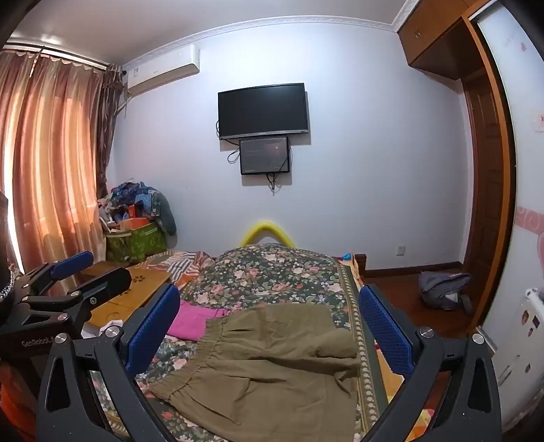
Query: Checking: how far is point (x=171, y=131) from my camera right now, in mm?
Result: 1731 mm.
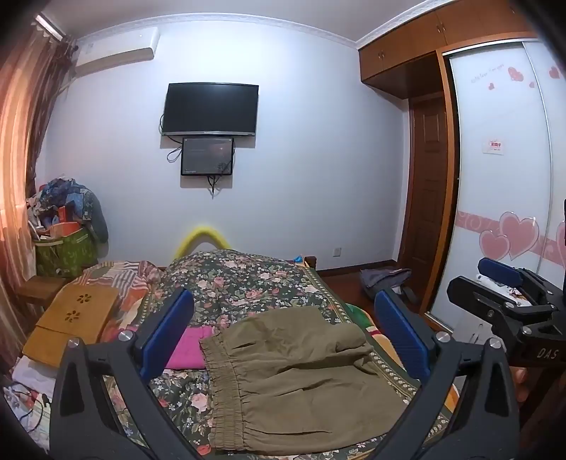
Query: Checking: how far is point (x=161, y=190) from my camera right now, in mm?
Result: 1471 mm.
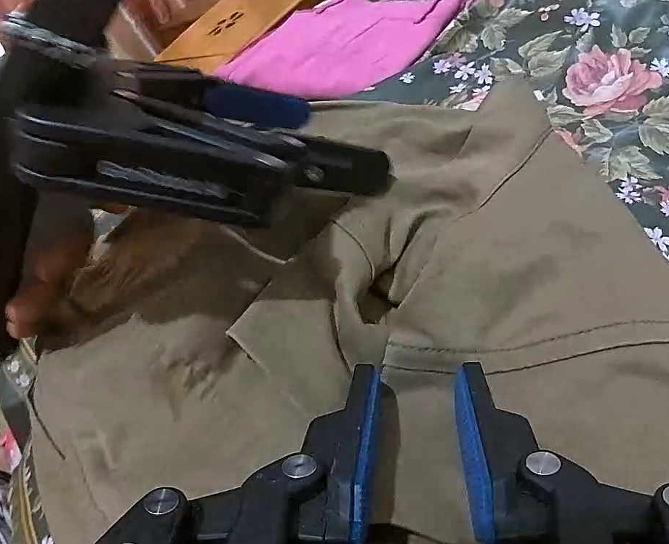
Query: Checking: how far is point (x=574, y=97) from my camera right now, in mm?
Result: 233 mm.
